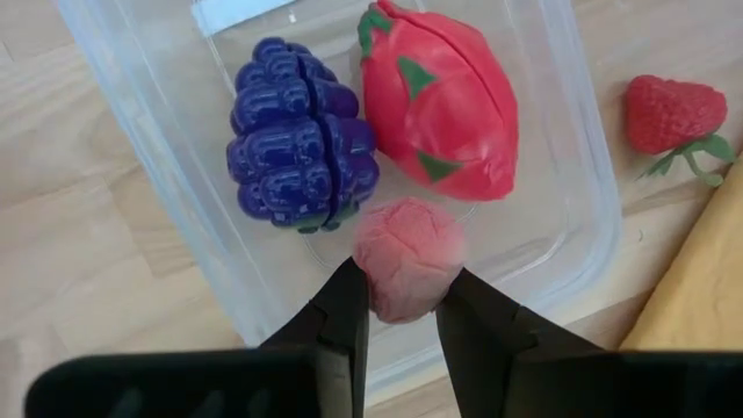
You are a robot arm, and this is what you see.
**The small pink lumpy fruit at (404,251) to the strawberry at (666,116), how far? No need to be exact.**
13 centimetres

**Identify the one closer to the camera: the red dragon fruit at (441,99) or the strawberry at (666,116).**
the red dragon fruit

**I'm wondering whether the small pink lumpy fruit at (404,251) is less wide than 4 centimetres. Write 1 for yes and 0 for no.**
1

